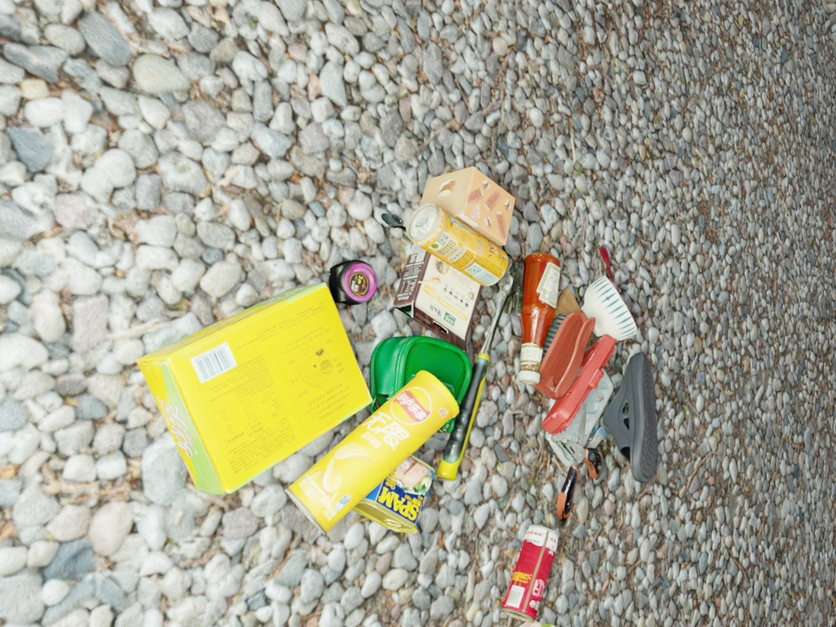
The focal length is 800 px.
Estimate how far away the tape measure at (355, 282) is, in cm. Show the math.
Edges: (328, 282), (377, 282)
Real size parallel to the image plane ≈ 6.2 cm
Size in pixels = 377 - 328 = 49 px
Depth = focal length × real size / size in pixels = 800 × 6.2 / 49 = 101.2 cm
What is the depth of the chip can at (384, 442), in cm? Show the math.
Edges: (304, 513), (445, 386)
Real size parallel to the image plane ≈ 22.5 cm
Size in pixels = √((445 - 304)² + (513 - 386)²) = 190 px
Depth = focal length × real size / size in pixels = 800 × 22.5 / 190 = 94.7 cm
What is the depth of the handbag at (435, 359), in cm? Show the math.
Edges: (369, 373), (471, 373)
Real size parallel to the image plane ≈ 13.5 cm
Size in pixels = 471 - 369 = 102 px
Depth = focal length × real size / size in pixels = 800 × 13.5 / 102 = 105.9 cm
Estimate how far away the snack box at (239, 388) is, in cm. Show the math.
Edges: (168, 430), (352, 345)
Real size parallel to the image plane ≈ 22.2 cm
Size in pixels = √((352 - 168)² + (430 - 345)²) = 203 px
Depth = focal length × real size / size in pixels = 800 × 22.2 / 203 = 87.5 cm
